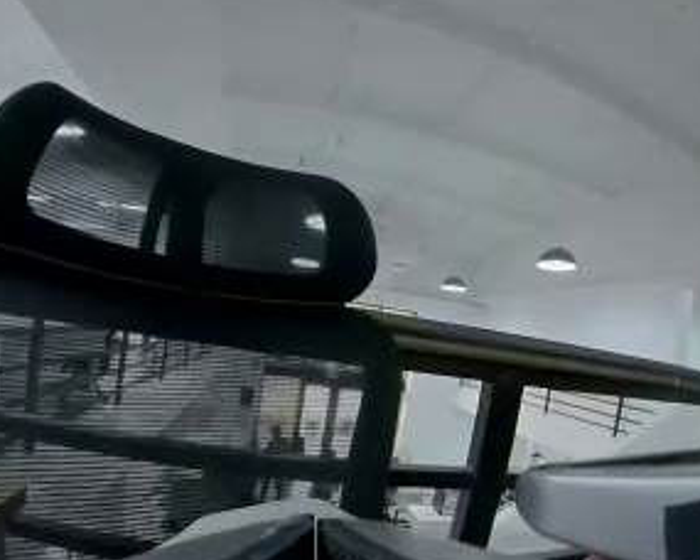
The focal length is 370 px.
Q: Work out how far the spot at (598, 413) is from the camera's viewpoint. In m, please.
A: 4.797 metres
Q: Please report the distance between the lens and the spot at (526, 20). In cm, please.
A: 272.6 centimetres
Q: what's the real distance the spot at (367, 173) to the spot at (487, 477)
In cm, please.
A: 523.0 centimetres
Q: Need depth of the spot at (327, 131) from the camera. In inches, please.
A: 182.6 inches
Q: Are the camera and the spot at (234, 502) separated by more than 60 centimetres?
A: no
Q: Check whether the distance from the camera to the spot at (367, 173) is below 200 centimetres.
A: no
